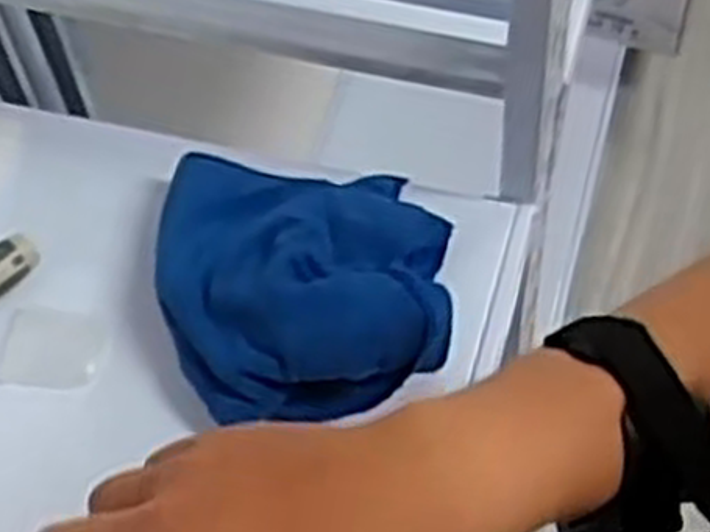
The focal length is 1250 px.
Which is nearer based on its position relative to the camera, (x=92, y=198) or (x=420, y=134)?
(x=92, y=198)

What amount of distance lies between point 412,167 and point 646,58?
1225 mm

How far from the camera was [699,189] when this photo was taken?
7.096 ft

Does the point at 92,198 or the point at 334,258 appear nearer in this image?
the point at 334,258

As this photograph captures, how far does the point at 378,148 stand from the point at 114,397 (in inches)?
14.67

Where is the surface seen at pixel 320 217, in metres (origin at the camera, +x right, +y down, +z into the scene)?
(-0.020, -0.028, 0.729)

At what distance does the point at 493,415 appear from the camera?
0.40 metres

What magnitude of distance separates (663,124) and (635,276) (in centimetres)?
28.2

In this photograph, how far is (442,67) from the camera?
2.428 ft

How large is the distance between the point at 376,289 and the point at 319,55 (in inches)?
6.24

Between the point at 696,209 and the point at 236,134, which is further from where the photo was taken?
the point at 696,209

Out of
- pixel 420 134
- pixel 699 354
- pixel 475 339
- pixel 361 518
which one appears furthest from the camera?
pixel 420 134

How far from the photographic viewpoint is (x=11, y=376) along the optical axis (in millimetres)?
751

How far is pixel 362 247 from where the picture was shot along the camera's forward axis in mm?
733

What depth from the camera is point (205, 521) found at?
0.38 meters

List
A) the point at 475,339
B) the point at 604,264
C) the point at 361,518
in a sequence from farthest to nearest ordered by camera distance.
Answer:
the point at 604,264
the point at 475,339
the point at 361,518

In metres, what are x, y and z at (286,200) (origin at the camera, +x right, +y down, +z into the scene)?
(-0.041, -0.039, 0.749)

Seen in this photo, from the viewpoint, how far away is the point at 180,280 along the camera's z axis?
0.73 metres

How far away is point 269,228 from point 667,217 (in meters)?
1.53

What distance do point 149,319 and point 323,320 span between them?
0.15m

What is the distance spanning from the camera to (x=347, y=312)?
691mm

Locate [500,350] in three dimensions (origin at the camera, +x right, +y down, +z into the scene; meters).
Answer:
(0.094, 0.055, 0.806)

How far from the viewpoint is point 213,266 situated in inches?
28.47
